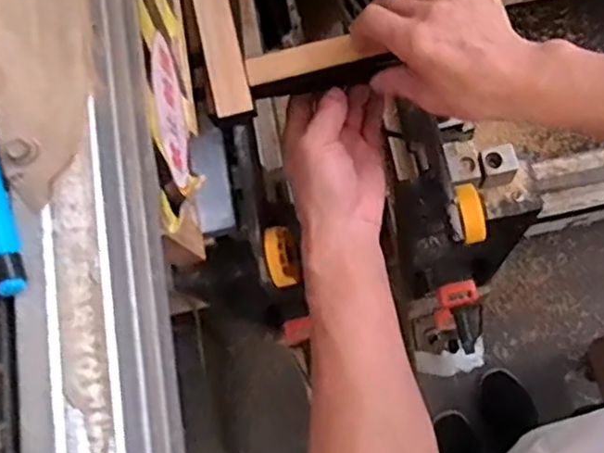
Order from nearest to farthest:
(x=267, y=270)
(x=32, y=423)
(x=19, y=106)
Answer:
(x=32, y=423)
(x=19, y=106)
(x=267, y=270)

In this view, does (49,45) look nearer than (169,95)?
Yes

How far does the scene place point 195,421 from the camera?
4.978 feet

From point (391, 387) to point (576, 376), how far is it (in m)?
1.15

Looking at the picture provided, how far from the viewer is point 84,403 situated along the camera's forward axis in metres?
0.26

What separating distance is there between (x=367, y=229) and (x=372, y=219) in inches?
0.45

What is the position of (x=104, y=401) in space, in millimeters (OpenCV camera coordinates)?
(-73, 65, 266)

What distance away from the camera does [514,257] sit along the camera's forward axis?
1.50m

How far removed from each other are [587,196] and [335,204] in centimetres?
93.0

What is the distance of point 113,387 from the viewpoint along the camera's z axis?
271 mm

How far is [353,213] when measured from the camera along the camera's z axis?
48.4 centimetres

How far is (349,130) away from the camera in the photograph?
545 millimetres

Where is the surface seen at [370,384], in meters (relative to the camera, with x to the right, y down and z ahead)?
(0.046, 0.103, 0.435)

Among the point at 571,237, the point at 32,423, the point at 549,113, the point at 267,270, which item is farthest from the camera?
the point at 571,237

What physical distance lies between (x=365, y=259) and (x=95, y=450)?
0.26 meters

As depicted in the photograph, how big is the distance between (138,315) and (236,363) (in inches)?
52.53

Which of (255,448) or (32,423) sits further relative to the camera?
(255,448)

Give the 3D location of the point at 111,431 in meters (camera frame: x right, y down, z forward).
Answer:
(-0.070, 0.076, 0.265)

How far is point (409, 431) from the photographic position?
1.419ft

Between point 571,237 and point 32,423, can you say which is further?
point 571,237

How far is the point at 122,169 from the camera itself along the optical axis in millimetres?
327

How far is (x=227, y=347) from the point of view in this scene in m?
1.61

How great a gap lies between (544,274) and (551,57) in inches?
46.84
